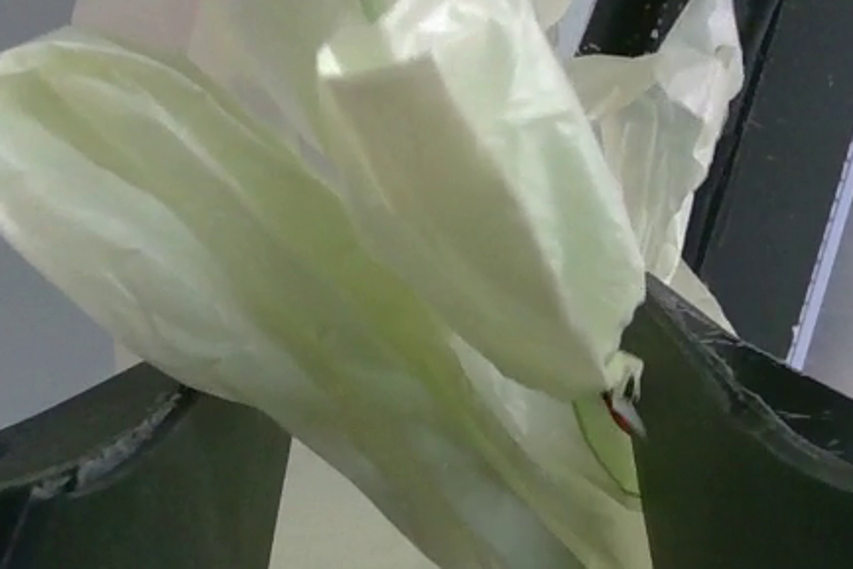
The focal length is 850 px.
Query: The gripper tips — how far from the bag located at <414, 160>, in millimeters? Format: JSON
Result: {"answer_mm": 69}
